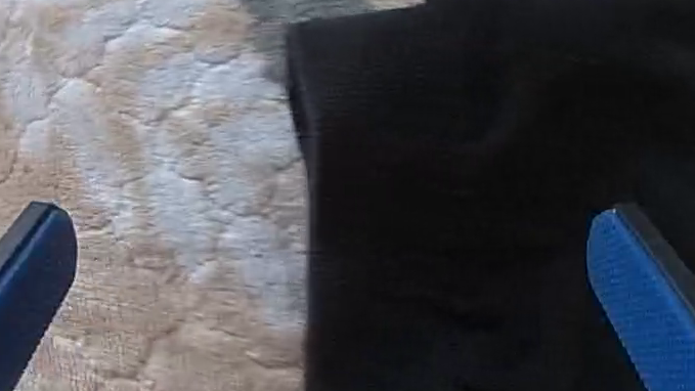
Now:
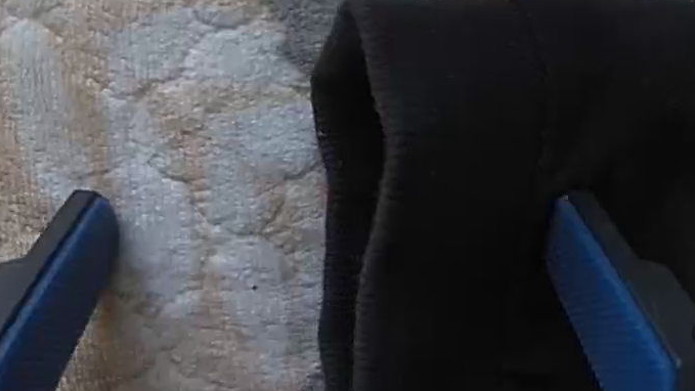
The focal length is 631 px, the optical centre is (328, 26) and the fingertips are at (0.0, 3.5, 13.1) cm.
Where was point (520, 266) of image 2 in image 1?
[457, 218]
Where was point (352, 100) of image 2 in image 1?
[299, 103]
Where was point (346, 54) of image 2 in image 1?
[290, 69]
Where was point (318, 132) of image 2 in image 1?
[296, 132]
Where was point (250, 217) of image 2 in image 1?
[249, 201]
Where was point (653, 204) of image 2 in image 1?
[630, 161]
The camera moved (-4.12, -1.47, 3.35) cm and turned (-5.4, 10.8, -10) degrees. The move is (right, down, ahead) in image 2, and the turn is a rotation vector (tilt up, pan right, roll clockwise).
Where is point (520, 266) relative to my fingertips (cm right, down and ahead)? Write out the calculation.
Match in image 1: (457, 218)
Lens distortion: significant, but it mostly cancels in the depth
Without the rotation = (457, 218) rotated by (5.4, -10.8, 10) degrees = (307, 161)
Parallax in x = 307 - 520 = -213 px
Pixels from centre = 307 - 328 = -21 px
Depth = (focal length * move right - pixels from centre * move ahead) / parallax = (631 * (-4.12) - (-21) * 3.35) / (-213) = (-2599.72 - (-70.35)) / (-213) = -2529.37 / (-213) = 11.9 cm
Right of the camera ~ 3.9 cm
Down from the camera ~ 4.9 cm
Offset = (right, down, depth) - fingertips = (3.9, 4.9, 11.9) - (0.0, 3.5, 13.1) = (3.9, 1.4, -1.2) cm
Between the fingers? maybe
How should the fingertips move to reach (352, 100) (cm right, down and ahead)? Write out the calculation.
Match in image 1: (299, 103)
Lens distortion: small
Without the rotation = (299, 103) rotated by (5.4, -10.8, 10) degrees = (170, 28)
Parallax in x = 170 - 352 = -182 px
Pixels from centre = 170 - 328 = -158 px
Depth = (focal length * move right - pixels from centre * move ahead) / parallax = (631 * (-4.12) - (-158) * 3.35) / (-182) = (-2599.72 - (-529.3)) / (-182) = -2070.42 / (-182) = 11.4 cm
Right of the camera = (x - centre x) * depth / focal length = (352 - 328) * 11.4 / 631 = 0.4 cm
Down from the camera = (y - centre y) * depth / focal length = (100 - 26) * 11.4 / 631 = 1.3 cm
Offset = (right, down, depth) - fingertips = (0.4, 1.3, 11.4) - (0.0, 3.5, 13.1) = (0.4, -2.2, -1.7) cm
Between the fingers? no
